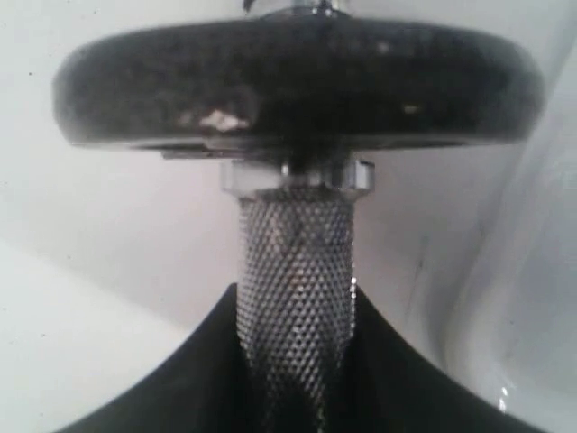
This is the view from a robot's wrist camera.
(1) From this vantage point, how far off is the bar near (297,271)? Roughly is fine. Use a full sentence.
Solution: The bar near (297,271) has a depth from the camera of 8 cm.
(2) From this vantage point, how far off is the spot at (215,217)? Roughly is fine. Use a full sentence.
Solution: The spot at (215,217) has a depth from the camera of 16 cm.
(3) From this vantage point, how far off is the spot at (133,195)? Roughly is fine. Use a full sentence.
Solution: The spot at (133,195) has a depth from the camera of 16 cm.
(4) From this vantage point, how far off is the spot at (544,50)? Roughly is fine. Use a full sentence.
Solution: The spot at (544,50) has a depth from the camera of 14 cm.
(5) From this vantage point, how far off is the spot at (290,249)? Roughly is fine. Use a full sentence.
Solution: The spot at (290,249) has a depth from the camera of 8 cm.
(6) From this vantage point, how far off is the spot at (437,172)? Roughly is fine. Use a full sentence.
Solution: The spot at (437,172) has a depth from the camera of 15 cm.
